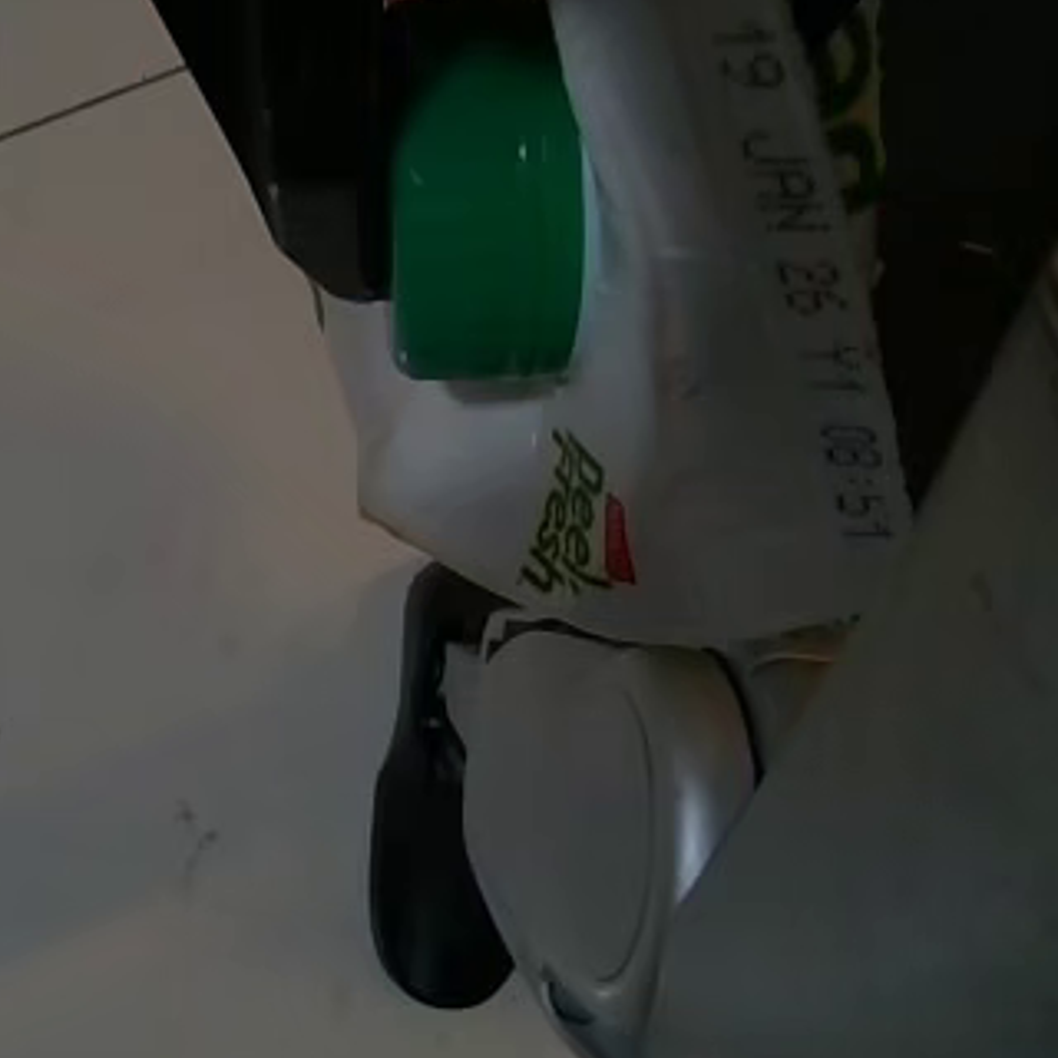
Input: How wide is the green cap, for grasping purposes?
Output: roughly 1.2 cm
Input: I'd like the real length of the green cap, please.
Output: roughly 2.3 cm
